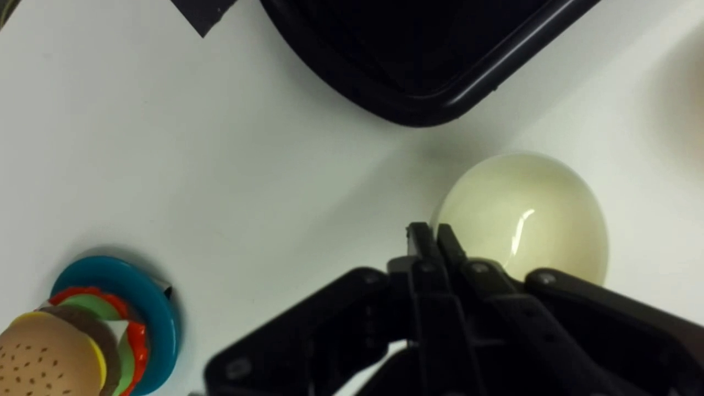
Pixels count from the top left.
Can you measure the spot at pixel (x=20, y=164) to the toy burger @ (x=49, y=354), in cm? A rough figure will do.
Approx. 13 cm
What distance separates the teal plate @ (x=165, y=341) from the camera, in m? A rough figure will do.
Approx. 0.25 m
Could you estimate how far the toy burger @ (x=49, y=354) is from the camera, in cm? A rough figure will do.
Approx. 21 cm
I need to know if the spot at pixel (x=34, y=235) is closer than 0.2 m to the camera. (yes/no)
No
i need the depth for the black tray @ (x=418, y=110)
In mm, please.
Approx. 183 mm
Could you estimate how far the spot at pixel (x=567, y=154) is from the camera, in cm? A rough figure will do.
Approx. 20 cm
